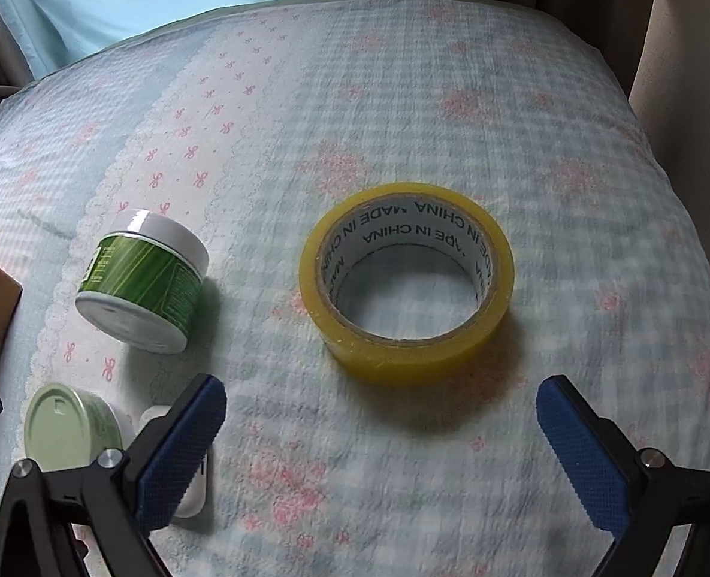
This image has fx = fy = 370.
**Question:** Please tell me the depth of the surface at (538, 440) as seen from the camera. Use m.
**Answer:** 0.145 meters

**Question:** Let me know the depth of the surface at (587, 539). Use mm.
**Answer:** 117 millimeters

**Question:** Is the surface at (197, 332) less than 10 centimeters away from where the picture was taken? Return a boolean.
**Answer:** false

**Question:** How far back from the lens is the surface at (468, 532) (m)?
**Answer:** 0.131 meters

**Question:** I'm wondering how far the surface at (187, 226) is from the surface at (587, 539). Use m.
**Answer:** 0.303 meters

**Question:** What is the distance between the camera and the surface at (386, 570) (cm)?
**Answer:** 12.8 centimeters

